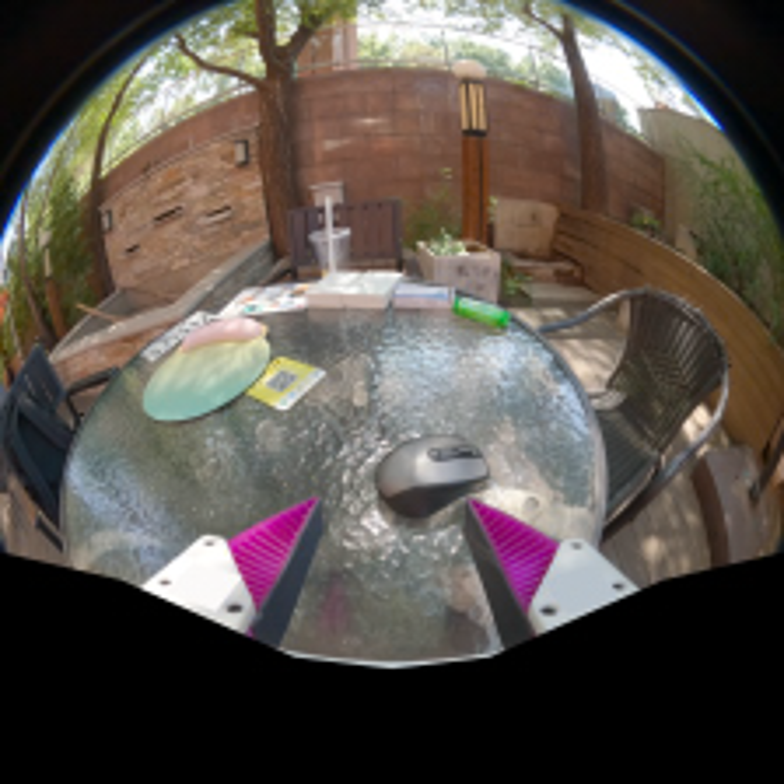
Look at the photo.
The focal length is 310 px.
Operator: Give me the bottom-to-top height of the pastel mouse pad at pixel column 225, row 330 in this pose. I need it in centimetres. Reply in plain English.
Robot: It's 2.9 cm tall.
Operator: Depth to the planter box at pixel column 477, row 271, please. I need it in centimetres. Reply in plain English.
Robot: I'd estimate 166.3 cm.
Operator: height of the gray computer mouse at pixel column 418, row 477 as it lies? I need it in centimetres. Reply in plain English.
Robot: It stands 3.5 cm high.
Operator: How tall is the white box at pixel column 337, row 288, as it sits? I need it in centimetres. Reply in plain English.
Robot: I'd say 3.2 cm.
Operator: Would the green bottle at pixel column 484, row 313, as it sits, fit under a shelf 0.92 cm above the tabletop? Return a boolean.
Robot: false
